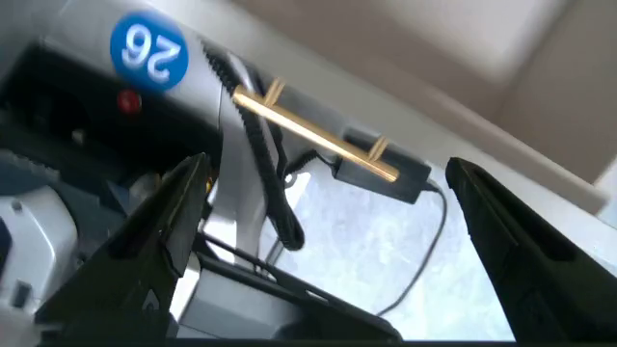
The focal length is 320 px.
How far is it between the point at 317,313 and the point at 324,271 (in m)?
0.53

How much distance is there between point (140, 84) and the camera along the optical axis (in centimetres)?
41.5

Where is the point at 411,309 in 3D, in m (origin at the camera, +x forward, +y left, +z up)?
(0.851, -0.278, -0.374)

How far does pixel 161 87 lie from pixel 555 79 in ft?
1.43

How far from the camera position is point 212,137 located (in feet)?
1.47

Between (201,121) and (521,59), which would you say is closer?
(521,59)

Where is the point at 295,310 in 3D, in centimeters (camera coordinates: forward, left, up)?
(28.9, 1.2, -12.8)

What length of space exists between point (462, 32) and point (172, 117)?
36.7 centimetres

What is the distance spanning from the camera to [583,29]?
0.27 metres

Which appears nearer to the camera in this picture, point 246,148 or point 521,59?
point 521,59

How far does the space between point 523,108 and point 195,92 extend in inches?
14.92

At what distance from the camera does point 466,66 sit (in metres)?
0.32

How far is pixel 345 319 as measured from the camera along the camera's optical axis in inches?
11.62

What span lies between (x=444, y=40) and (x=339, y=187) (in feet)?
1.47

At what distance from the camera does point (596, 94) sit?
0.752ft

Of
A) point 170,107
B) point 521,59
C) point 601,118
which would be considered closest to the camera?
point 601,118

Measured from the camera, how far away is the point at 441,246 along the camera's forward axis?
77.9 centimetres

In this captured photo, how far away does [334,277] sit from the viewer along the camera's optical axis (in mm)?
816

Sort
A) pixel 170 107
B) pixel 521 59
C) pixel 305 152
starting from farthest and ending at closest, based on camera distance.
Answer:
pixel 305 152 > pixel 170 107 > pixel 521 59

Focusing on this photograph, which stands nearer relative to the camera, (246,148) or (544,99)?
(544,99)

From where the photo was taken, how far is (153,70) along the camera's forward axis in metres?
0.41

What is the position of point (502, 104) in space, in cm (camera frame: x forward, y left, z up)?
(32.2, -19.9, 6.9)

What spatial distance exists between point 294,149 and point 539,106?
1.575 feet
